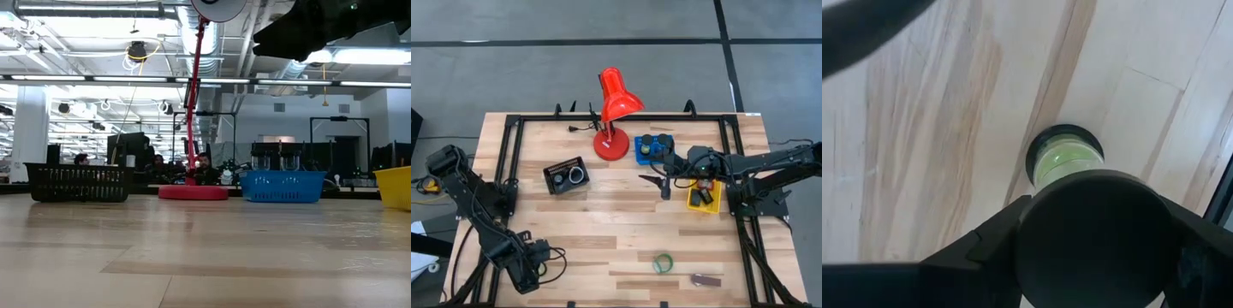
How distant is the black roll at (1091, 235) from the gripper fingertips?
roughly 1.3in
